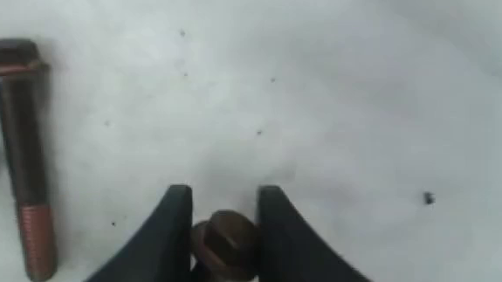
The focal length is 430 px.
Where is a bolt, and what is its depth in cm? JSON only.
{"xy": [224, 242], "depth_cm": 10.0}
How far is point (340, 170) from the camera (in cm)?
14.6
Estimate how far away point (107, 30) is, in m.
0.132
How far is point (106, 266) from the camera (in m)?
0.077
